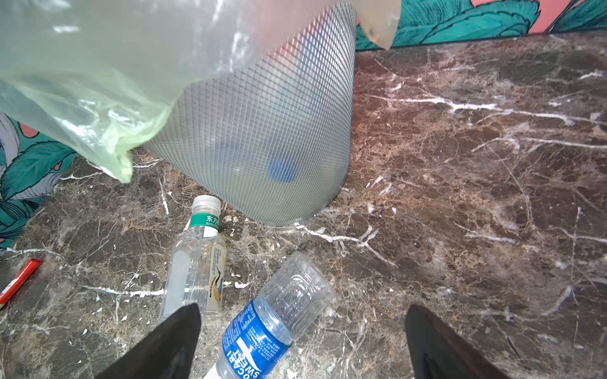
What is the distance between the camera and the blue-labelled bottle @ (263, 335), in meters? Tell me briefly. The blue-labelled bottle @ (263, 335) is at a depth of 0.211 m.
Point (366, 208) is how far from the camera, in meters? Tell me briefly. Point (366, 208) lies at roughly 0.301 m from the camera.
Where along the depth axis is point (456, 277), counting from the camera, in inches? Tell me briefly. Point (456, 277) is at a depth of 9.6 in.
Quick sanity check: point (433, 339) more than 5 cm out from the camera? Yes.
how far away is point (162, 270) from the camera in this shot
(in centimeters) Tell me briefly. Point (162, 270) has a depth from the camera of 33.9 cm.
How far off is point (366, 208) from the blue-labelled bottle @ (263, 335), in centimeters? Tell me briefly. The direct distance between the blue-labelled bottle @ (263, 335) and point (366, 208) works out to 19.4 cm.
